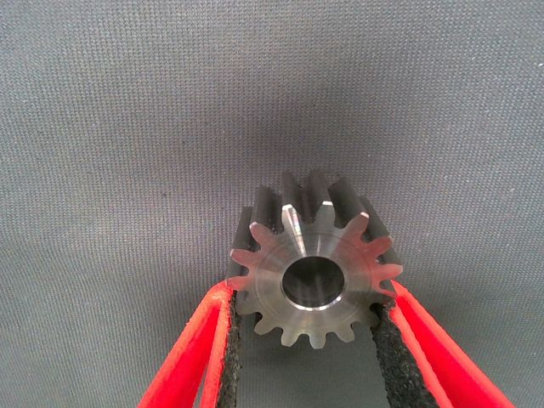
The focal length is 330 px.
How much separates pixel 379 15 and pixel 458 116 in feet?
0.111

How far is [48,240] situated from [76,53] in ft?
0.190

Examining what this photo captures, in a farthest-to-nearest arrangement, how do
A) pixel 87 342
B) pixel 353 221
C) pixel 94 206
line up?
pixel 87 342
pixel 94 206
pixel 353 221

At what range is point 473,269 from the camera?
0.105 metres

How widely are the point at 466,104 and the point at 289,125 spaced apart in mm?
47

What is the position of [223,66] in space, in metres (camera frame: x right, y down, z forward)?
(-0.013, -0.036, 0.083)

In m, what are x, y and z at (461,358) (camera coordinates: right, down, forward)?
(0.037, 0.029, 0.064)

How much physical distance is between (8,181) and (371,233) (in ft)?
0.338

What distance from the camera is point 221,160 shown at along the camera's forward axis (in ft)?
0.302

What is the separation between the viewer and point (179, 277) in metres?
0.107

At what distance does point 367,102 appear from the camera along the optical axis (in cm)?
8.6

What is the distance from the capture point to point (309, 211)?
75mm

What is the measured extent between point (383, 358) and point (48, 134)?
10.7 cm

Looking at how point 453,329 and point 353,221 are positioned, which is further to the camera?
point 453,329

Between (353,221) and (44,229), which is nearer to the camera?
(353,221)

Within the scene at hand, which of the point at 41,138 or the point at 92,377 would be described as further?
the point at 92,377

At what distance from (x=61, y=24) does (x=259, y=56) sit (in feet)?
0.161

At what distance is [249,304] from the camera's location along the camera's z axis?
0.263 feet

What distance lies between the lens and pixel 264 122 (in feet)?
0.289

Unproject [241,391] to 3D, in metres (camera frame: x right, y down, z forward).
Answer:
(-0.013, 0.071, 0.128)

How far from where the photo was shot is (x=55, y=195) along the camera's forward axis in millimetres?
97

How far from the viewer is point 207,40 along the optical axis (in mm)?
81

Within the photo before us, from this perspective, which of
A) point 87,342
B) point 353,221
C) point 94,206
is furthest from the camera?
point 87,342
